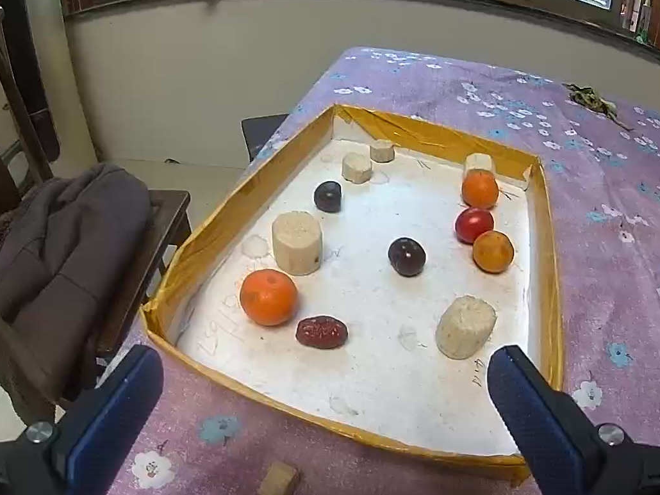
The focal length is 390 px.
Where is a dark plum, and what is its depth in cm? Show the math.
Position in the image: (405, 255)
Opposite edges: (395, 239), (418, 273)
Size in pixels = √((418 - 395)² + (273 - 239)²) = 41 px
Real size ≈ 2.9 cm
Distance from the camera = focal length · real size / size in pixels = 390 · 2.9 / 41 = 27.6 cm
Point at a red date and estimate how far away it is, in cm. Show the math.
Position in the image: (321, 332)
Opposite edges: (297, 327), (348, 337)
Size in pixels = √((348 - 297)² + (337 - 327)²) = 52 px
Real size ≈ 3.0 cm
Distance from the camera = focal length · real size / size in pixels = 390 · 3.0 / 52 = 22.5 cm
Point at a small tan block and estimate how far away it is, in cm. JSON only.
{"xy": [277, 483], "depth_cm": 15.7}
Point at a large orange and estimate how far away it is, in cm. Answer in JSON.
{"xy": [268, 297], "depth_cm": 22.3}
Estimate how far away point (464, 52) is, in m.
1.252
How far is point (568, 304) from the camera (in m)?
0.257
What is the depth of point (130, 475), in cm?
15.8
